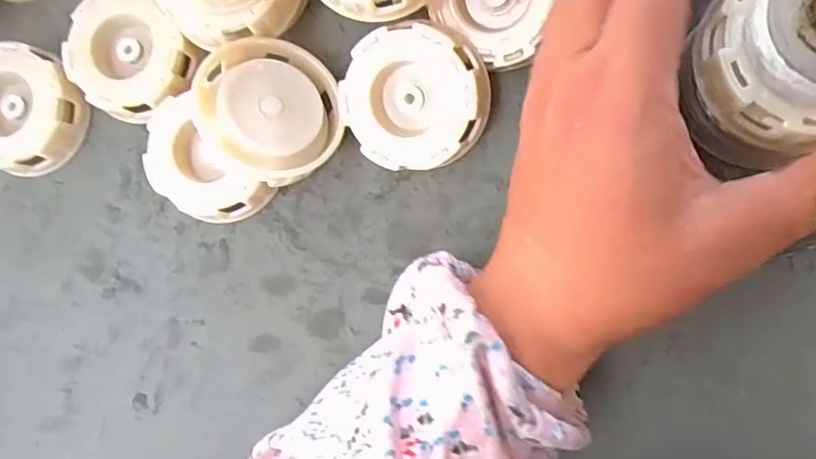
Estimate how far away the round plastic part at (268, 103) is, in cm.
27.1
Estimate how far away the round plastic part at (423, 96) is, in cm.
26.6
